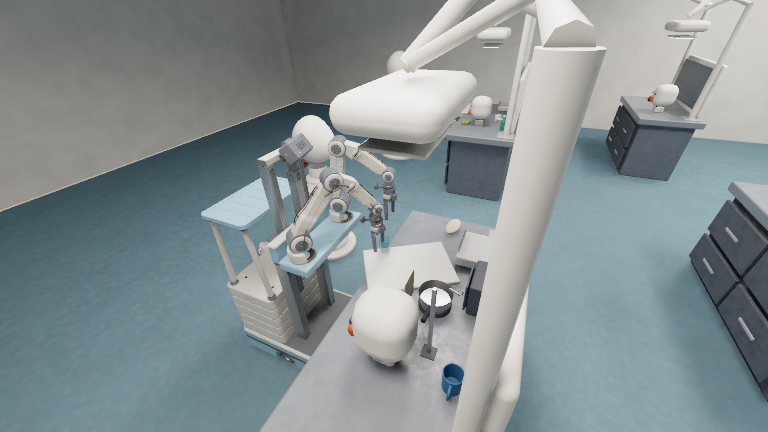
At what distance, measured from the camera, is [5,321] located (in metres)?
2.456

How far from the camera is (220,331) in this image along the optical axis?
2.318 m

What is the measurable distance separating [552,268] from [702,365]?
108.0 centimetres

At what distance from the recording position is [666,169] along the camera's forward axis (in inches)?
157.53

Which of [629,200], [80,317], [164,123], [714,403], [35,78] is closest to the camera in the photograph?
[714,403]

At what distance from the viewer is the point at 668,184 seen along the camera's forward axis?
400.4 centimetres

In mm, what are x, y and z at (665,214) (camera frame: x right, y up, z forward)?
(3185, 17, 3435)

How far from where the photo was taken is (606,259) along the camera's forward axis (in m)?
2.853

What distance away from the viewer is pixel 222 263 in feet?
9.725

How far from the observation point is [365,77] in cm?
738.7

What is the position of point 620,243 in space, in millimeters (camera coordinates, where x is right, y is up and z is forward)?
(2367, -275, 3039)

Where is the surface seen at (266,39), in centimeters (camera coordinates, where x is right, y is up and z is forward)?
(-277.8, 417.3, 717.9)

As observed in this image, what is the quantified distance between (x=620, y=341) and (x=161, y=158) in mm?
6653

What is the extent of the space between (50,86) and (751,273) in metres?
7.622

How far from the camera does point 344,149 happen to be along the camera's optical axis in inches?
58.64

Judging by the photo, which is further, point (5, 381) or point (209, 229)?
point (209, 229)

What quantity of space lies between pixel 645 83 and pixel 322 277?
6562 millimetres

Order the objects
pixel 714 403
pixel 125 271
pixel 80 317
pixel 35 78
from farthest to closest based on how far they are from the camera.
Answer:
pixel 35 78 > pixel 125 271 > pixel 80 317 > pixel 714 403

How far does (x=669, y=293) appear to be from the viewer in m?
2.496

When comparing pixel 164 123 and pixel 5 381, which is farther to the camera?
pixel 164 123

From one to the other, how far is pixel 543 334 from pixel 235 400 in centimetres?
213.5

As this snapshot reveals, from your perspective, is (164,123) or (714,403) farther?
(164,123)

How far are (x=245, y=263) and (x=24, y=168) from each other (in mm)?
3814
